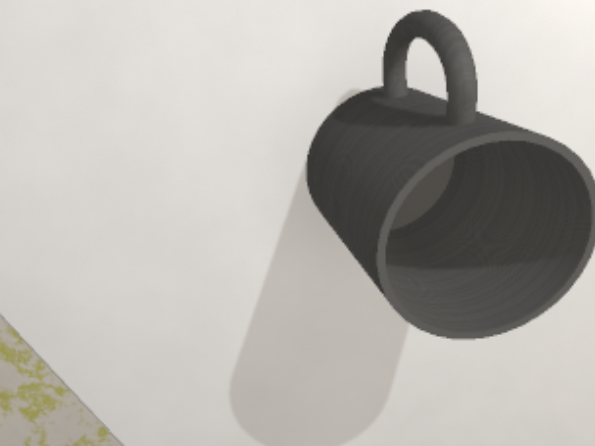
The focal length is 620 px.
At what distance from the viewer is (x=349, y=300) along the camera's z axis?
0.364 m

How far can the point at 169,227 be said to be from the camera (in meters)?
0.326

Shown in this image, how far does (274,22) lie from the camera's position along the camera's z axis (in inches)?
12.00

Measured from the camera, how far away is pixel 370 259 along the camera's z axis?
0.237 meters

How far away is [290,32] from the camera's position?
0.308 m

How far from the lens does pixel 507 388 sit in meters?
0.408

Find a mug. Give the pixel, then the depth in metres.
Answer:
[468, 212], 0.321 metres

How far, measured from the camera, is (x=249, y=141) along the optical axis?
12.63 inches

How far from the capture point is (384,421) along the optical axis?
399 mm

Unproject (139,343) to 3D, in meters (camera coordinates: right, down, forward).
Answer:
(-0.091, 0.070, 0.345)
